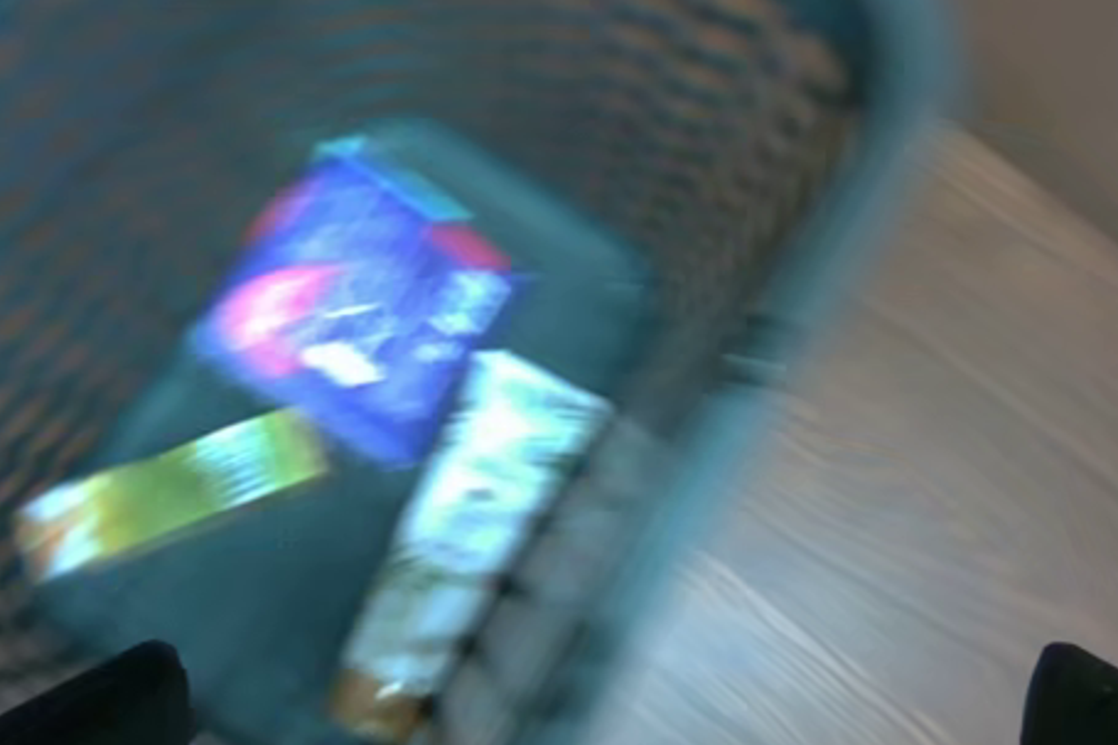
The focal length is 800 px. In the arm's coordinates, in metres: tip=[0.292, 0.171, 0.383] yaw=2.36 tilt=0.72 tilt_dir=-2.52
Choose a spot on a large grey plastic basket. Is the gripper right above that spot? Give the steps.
Large grey plastic basket: pixel (67, 111)
Where the gripper would land: (493, 623)
Error right in the picture ≈ -0.166 m
Error up in the picture ≈ 0.179 m
Picture right, in the arm's axes = (cos(yaw), sin(yaw)) = (cos(2.36), sin(2.36)) = (-0.710, 0.704)
Picture up, in the arm's axes = (-sin(yaw), cos(yaw)) = (-0.704, -0.710)
Move = error right · picture right + error up · picture up = -0.166 · (-0.710, 0.704) + 0.179 · (-0.704, -0.710) = (-0.008, -0.244) m
New position = tip + move = (0.292, 0.171) + (-0.008, -0.244) = (0.284, -0.073) m
Distance to move = √((-0.008)² + (-0.244)²) = 0.244 m
Lined up (within 0.02 m)? 0.244 ≥ 0.02, so no
